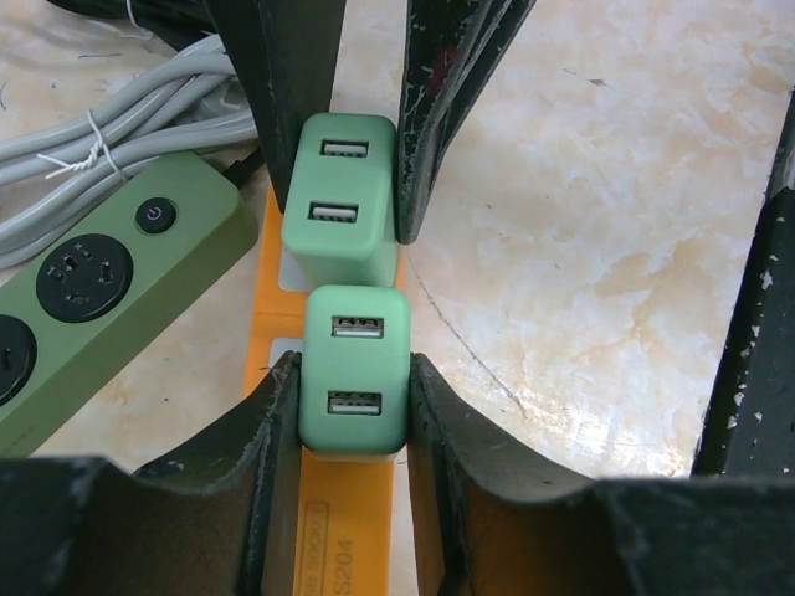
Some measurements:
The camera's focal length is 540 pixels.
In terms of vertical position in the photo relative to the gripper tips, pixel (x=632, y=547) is further down.
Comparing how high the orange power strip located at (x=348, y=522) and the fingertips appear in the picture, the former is lower.
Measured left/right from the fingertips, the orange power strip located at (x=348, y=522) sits 0.2 cm left.
